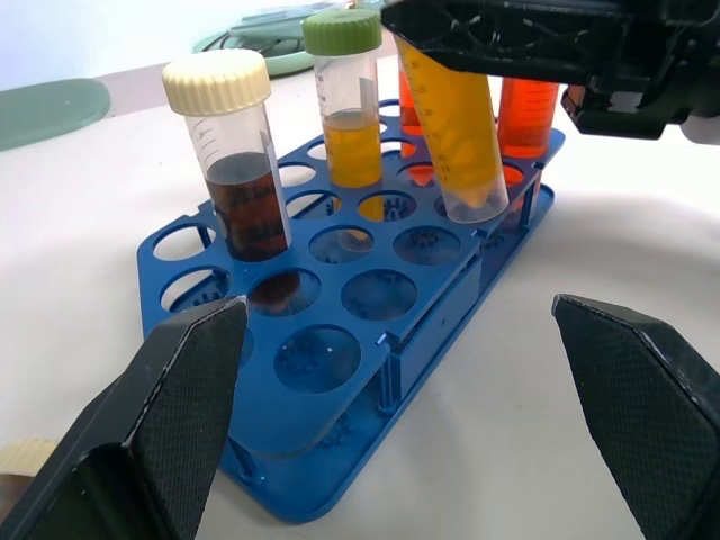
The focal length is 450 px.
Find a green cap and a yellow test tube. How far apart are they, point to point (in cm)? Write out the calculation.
Green cap: pixel (341, 33), depth ≈ 17.8 cm
Yellow test tube: pixel (453, 106), depth ≈ 16.7 cm
Offset in the image plane ≈ 5.4 cm
Depth offset = 17.8 - 16.7 = 1.1 cm
Straight-line distance = √(offset in the image plane² + depth offset²) = √(5.4² + 1.1²) = 5.5 cm
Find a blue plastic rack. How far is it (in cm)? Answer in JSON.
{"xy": [374, 280], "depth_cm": 17.4}
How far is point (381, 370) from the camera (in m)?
0.153
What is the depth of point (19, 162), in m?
0.386
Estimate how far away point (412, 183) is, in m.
0.226
